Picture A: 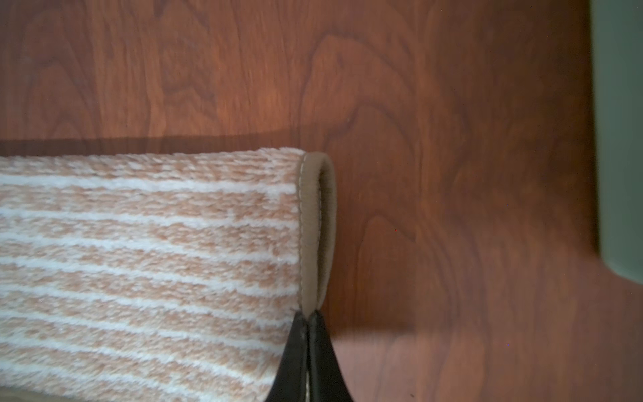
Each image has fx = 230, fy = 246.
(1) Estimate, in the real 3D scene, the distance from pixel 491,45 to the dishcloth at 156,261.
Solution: 16.2 centimetres
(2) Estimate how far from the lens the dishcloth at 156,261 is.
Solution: 9.7 centimetres
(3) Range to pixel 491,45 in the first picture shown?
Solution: 9.0 centimetres
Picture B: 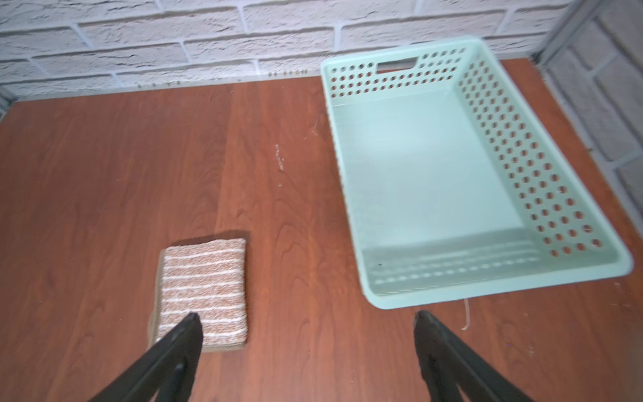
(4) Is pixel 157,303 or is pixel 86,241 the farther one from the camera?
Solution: Pixel 86,241
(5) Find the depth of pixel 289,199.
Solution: 36.8 centimetres
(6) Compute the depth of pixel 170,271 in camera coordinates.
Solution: 33.2 centimetres
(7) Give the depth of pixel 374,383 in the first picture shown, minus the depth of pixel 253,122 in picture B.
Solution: -34.0 centimetres
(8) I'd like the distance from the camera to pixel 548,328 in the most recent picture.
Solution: 26.9 centimetres
